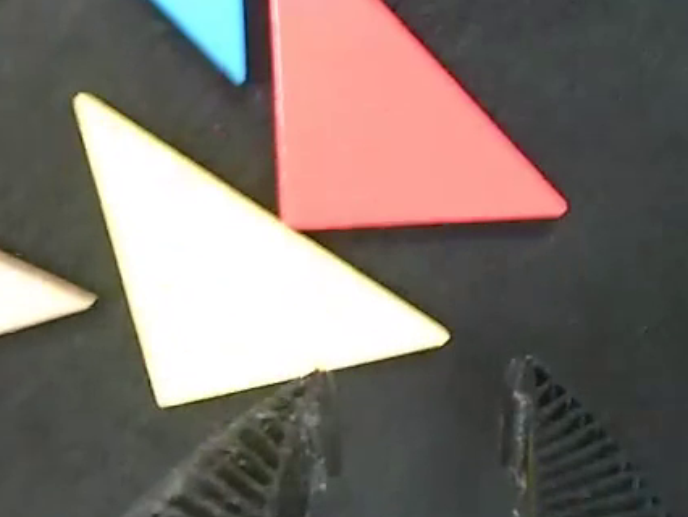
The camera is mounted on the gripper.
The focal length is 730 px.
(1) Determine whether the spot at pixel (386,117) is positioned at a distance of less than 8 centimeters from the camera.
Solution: nope
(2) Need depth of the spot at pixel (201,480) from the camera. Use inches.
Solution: 4.0 inches
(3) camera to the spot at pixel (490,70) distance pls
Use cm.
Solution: 17.3 centimeters
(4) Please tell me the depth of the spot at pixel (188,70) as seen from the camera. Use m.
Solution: 0.163 meters
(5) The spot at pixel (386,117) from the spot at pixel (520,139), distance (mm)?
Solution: 35 millimeters
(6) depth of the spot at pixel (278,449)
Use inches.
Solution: 4.2 inches
